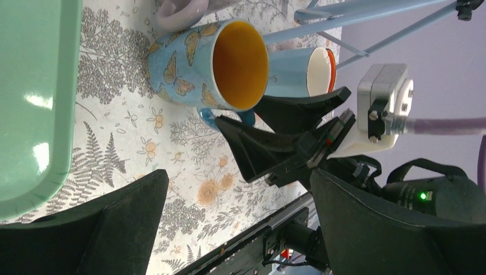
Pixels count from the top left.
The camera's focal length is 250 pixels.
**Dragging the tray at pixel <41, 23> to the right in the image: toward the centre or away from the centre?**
toward the centre

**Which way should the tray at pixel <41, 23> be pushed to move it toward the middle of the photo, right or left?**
right

